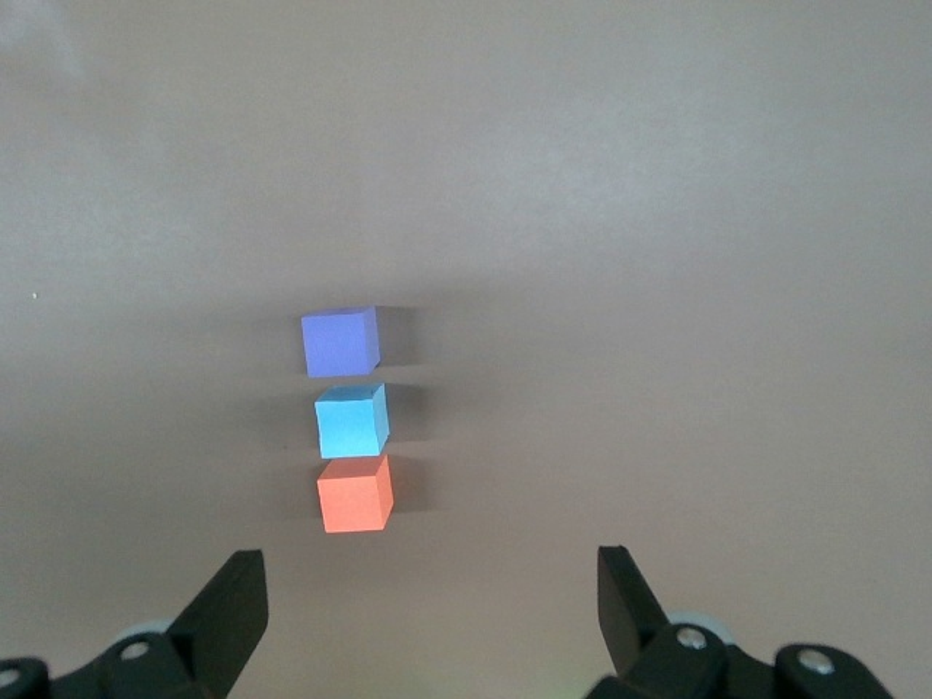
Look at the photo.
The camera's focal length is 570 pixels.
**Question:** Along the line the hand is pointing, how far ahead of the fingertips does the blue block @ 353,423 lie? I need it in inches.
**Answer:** 15.4

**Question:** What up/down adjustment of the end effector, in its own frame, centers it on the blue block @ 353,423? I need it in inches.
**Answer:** 2.2 down

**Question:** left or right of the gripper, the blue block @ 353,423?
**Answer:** left

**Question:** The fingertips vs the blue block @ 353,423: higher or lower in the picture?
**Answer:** lower

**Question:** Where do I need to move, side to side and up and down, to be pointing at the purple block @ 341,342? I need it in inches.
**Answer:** 4.3 to the left, 0.9 up

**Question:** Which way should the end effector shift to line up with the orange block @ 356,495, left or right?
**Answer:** left

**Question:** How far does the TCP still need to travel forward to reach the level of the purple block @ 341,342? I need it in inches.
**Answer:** 15.2

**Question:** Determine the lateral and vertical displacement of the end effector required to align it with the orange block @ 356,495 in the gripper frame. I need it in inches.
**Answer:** 4.0 to the left, 5.3 down

